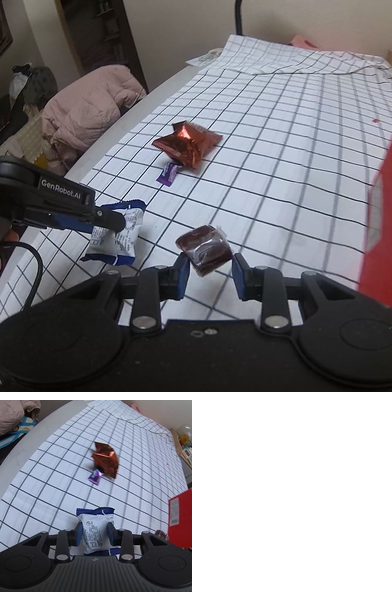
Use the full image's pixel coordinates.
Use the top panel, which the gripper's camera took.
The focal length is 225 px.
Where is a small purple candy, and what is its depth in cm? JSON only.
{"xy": [167, 175], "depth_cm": 33.1}
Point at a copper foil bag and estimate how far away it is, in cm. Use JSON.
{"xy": [189, 144], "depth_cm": 31.1}
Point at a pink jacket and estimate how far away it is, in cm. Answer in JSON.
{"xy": [90, 108], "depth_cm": 80.6}
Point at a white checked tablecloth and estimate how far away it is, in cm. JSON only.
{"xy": [292, 136], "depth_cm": 36.2}
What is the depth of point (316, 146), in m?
0.34
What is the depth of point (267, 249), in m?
0.24
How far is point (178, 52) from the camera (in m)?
0.96
